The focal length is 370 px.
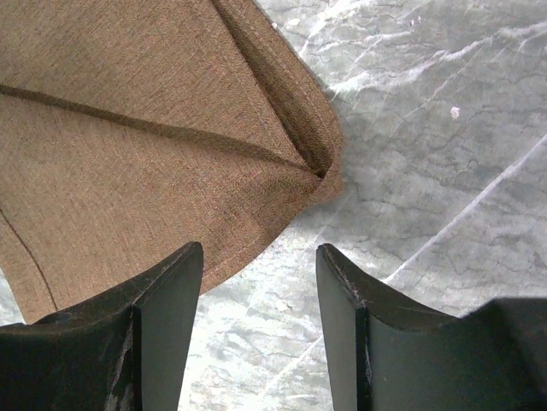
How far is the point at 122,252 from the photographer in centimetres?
22.8

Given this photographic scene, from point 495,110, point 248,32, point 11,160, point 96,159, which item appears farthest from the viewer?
point 11,160

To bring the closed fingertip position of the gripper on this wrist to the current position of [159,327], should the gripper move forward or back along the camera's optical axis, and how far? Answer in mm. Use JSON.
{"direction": "back", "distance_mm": 56}

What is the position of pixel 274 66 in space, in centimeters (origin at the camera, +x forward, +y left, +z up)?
(18.0, -0.1, 6.8)

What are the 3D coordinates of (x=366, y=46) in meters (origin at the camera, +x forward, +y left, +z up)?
(0.167, -0.042, 0.072)

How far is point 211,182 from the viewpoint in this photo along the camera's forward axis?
0.630ft

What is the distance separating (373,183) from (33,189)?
0.214 metres

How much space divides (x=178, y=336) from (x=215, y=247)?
0.304 ft

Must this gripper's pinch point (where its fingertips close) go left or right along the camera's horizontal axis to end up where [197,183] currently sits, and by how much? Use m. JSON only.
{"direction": "left", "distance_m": 0.035}

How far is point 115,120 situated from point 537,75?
0.688ft

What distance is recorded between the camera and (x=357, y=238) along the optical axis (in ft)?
0.611

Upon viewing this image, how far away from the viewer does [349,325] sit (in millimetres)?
82

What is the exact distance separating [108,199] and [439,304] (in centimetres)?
19.2

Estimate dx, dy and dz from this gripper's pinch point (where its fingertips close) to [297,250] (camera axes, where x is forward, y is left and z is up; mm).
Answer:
(49, -18, -6)

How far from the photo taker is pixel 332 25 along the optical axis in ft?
0.556

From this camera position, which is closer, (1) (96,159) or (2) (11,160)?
(1) (96,159)

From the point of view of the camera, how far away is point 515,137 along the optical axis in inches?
6.13

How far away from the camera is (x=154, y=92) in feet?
0.670

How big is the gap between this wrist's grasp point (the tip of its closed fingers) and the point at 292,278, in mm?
60

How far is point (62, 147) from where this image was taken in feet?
0.733

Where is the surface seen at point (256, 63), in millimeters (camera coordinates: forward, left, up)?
(183, 8, 70)

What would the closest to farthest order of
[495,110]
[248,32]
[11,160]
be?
[495,110] → [248,32] → [11,160]

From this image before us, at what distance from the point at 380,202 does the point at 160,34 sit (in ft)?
0.475

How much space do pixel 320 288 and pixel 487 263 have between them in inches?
3.58

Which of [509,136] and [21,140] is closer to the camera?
[509,136]

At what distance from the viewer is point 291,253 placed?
0.199m

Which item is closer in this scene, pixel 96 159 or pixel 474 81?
pixel 474 81
